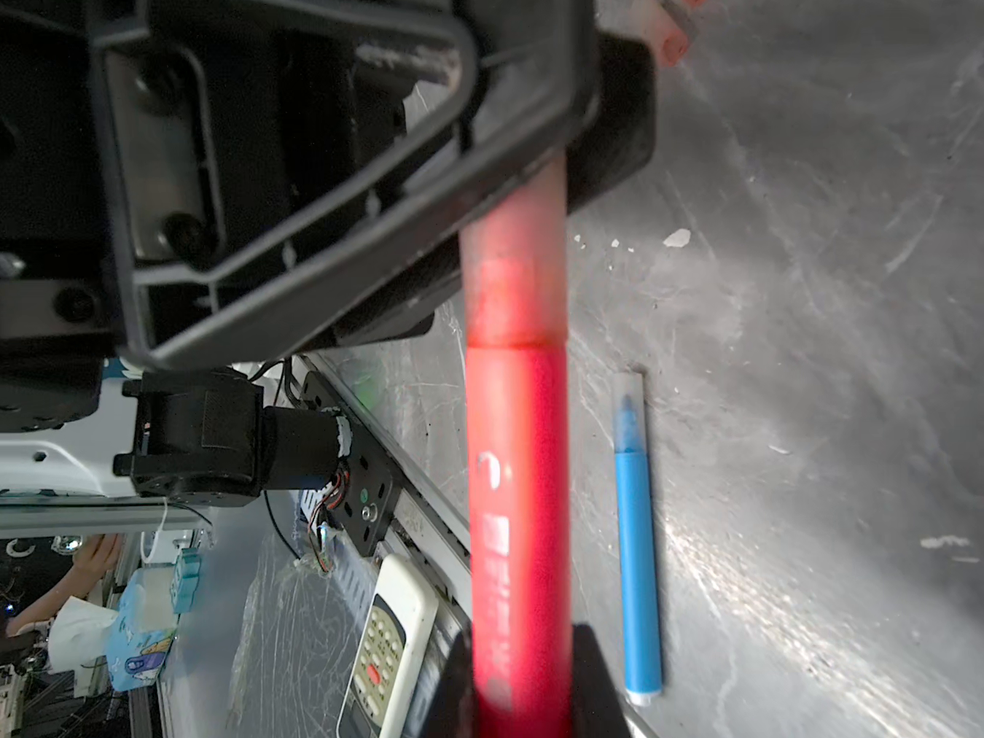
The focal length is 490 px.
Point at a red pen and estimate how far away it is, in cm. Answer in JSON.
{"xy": [514, 243], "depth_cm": 6.4}
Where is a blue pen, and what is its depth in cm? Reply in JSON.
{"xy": [630, 429], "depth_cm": 22.8}
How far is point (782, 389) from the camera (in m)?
0.19
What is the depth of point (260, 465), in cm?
36.5
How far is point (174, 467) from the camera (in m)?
0.31
